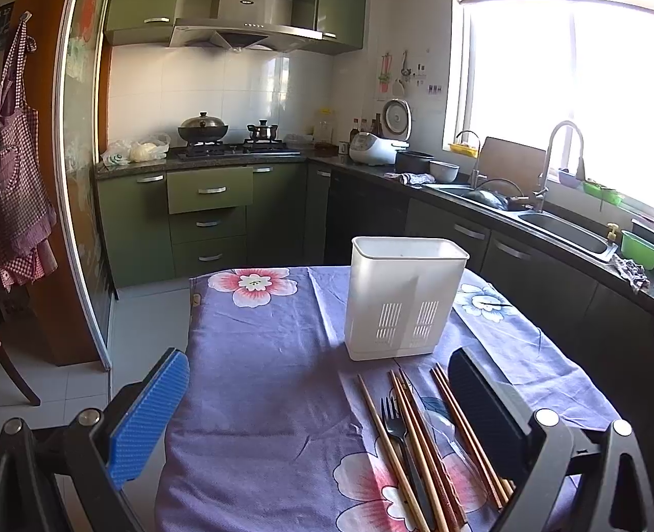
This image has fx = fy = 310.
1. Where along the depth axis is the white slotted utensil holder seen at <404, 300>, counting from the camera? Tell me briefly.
The depth of the white slotted utensil holder seen at <404, 300> is 14.9 inches.
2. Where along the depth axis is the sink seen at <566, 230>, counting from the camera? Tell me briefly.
The depth of the sink seen at <566, 230> is 40.1 inches.
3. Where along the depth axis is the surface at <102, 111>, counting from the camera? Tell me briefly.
The depth of the surface at <102, 111> is 57.8 inches.
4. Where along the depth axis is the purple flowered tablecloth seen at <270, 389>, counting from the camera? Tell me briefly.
The depth of the purple flowered tablecloth seen at <270, 389> is 14.1 inches.
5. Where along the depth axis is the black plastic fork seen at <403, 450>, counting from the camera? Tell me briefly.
The depth of the black plastic fork seen at <403, 450> is 11.3 inches.
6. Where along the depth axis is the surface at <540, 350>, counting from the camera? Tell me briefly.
The depth of the surface at <540, 350> is 17.4 inches.
